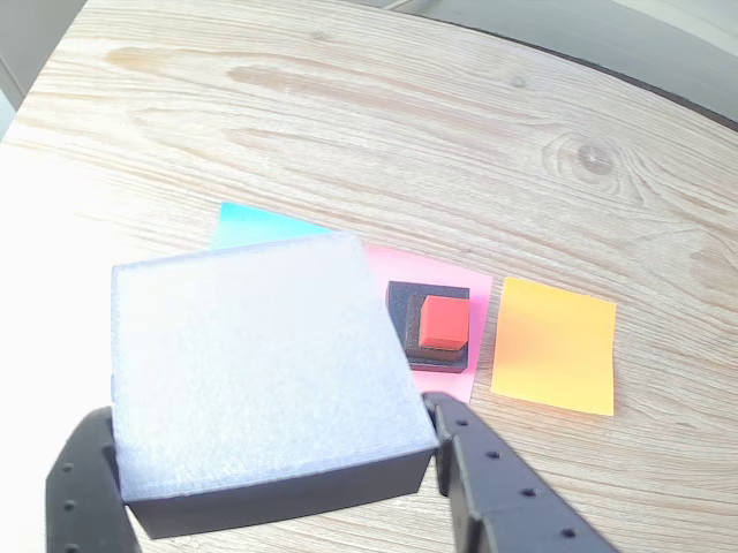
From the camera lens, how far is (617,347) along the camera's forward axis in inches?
13.97

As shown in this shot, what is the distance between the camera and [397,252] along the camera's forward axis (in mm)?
383

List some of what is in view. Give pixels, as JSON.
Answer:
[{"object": "small dark grey block", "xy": [413, 333]}]

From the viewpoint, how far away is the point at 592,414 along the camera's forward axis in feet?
1.130

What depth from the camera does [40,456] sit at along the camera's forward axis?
341 mm

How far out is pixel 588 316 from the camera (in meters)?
0.362

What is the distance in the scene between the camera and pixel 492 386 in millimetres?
353

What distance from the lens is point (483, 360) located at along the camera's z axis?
1.180 ft
